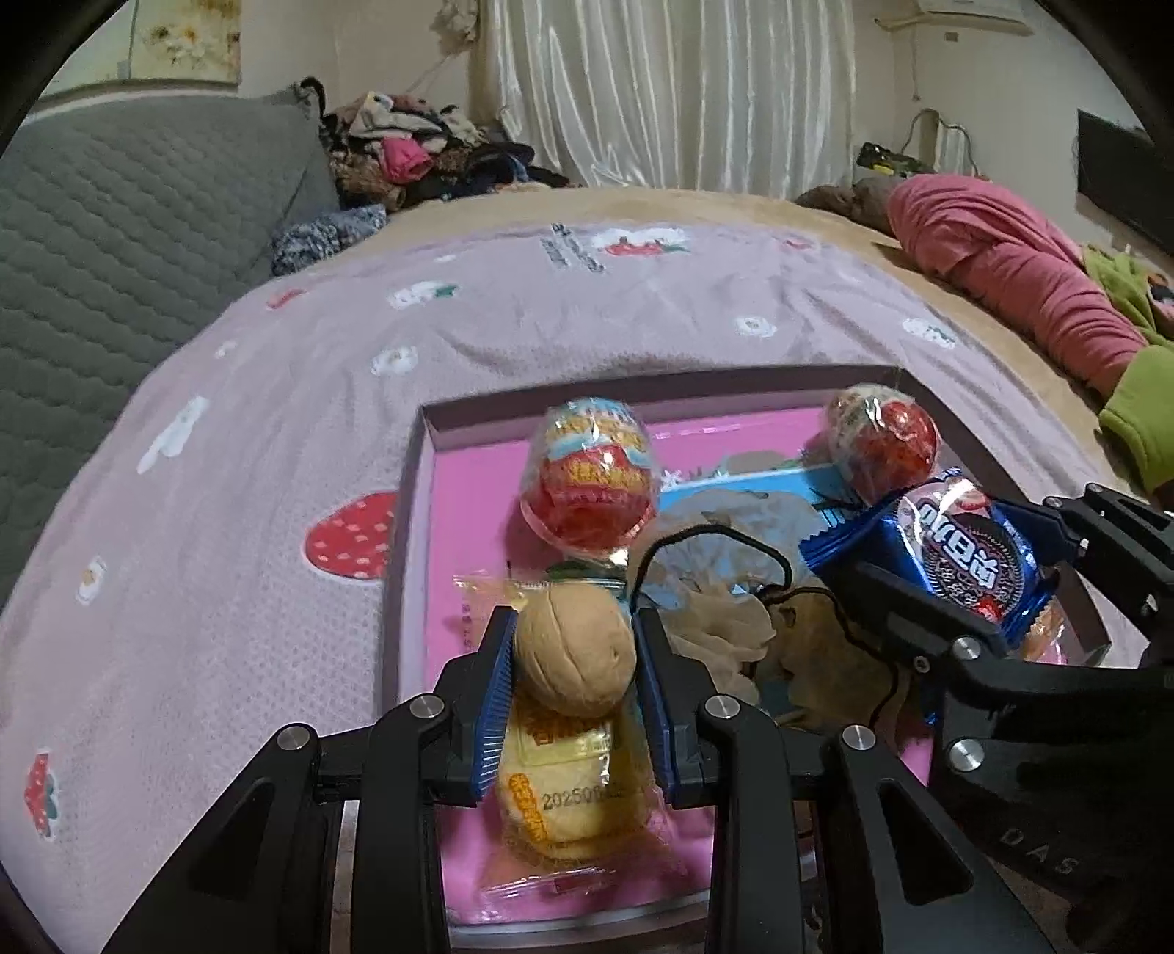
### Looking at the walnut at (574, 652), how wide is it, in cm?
Around 2.9 cm

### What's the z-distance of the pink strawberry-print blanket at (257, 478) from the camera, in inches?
Around 8.7 in

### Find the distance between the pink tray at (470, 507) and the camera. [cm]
Around 20.4 cm

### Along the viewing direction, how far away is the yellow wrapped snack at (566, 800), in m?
Around 0.097 m

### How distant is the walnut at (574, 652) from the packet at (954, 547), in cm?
Around 11.0 cm

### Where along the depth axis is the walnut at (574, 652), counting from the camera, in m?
Around 0.099 m

